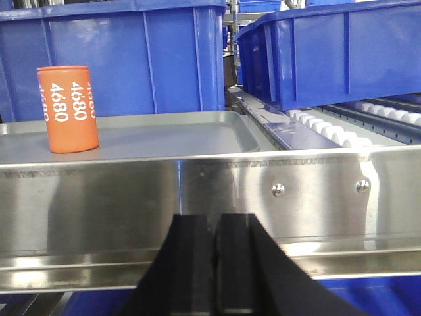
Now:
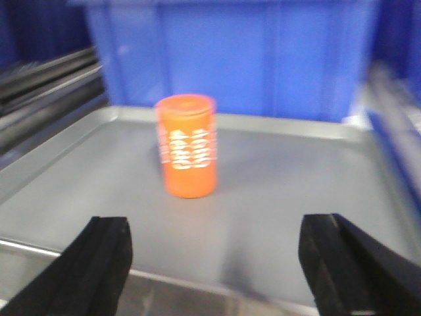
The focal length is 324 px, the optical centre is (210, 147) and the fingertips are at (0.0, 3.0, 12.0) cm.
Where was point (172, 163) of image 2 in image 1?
[51, 118]
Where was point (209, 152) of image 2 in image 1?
[85, 106]
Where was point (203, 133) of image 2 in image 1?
[78, 87]
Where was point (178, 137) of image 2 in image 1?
[54, 89]
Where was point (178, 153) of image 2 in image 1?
[55, 106]
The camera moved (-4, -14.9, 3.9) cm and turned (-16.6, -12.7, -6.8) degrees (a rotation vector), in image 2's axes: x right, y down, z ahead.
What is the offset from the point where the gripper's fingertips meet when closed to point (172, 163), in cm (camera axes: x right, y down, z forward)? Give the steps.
In image 1: (51, 118)
Lens distortion: small
Without the rotation = (51, 118) rotated by (16.6, 12.7, 6.8) degrees = (134, 9)
Parallax in y = 9 - 163 = -154 px
Pixels from centre = 9 - 147 = -138 px
Depth = (focal length * move down - pixels from centre * move ahead) / parallax = (324 * (-14.9) - (-138) * 3.9) / (-154) = (-4827.6 - (-538.2)) / (-154) = -4289.4 / (-154) = 27.9 cm
Right of the camera = (x - centre x) * depth / focal length = (172 - 210) * 27.9 / 324 = -3.3 cm
Down from the camera = (y - centre y) * depth / focal length = (163 - 147) * 27.9 / 324 = 1.4 cm
From the fingertips = (right, down, depth) - fingertips = (-3.3, 1.4, 27.9) - (0.0, 3.0, 12.0) = (-3.3, -1.6, 15.9) cm
Between the fingers? no
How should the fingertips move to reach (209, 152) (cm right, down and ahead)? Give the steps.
In image 1: (85, 106)
Lens distortion: small
Without the rotation = (85, 106) rotated by (16.6, 12.7, 6.8) degrees = (167, -2)
Parallax in y = -2 - 152 = -154 px
Pixels from centre = -2 - 147 = -149 px
Depth = (focal length * move down - pixels from centre * move ahead) / parallax = (324 * (-14.9) - (-149) * 3.9) / (-154) = (-4827.6 - (-581.1)) / (-154) = -4246.5 / (-154) = 27.6 cm
Right of the camera = (x - centre x) * depth / focal length = (209 - 210) * 27.6 / 324 = -0.1 cm
Down from the camera = (y - centre y) * depth / focal length = (152 - 147) * 27.6 / 324 = 0.4 cm
From the fingertips = (right, down, depth) - fingertips = (-0.1, 0.4, 27.6) - (0.0, 3.0, 12.0) = (-0.1, -2.6, 15.6) cm
Between the fingers? no
